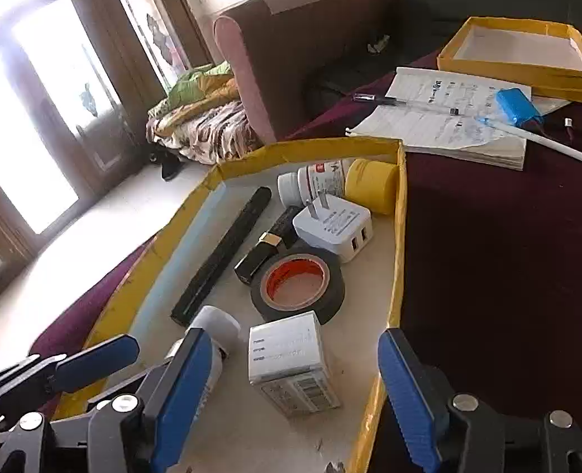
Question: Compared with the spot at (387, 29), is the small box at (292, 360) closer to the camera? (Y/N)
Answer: Y

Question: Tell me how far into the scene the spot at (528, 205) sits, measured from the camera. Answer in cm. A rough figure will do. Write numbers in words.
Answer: twenty-two centimetres

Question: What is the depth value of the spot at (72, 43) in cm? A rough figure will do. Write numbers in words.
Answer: two hundred twelve centimetres

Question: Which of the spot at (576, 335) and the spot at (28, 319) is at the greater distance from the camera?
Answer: the spot at (28, 319)

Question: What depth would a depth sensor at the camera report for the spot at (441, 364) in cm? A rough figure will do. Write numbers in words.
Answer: sixteen centimetres

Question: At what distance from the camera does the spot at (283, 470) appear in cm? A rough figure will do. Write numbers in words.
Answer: fifteen centimetres

